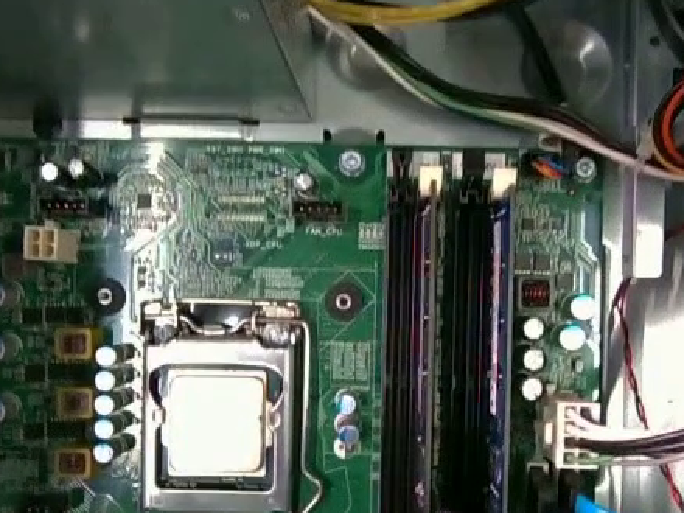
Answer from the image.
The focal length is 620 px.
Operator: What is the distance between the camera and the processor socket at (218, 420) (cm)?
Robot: Roughly 18.8 centimeters.
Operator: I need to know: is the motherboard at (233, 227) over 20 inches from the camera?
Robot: No.
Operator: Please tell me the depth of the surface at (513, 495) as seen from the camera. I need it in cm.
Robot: Roughly 18.0 centimeters.
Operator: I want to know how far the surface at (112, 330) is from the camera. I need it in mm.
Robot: Roughly 197 millimeters.
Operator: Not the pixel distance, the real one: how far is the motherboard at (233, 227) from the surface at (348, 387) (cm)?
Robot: Roughly 6.2 centimeters.
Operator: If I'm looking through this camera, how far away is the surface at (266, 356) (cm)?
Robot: Roughly 18.9 centimeters.
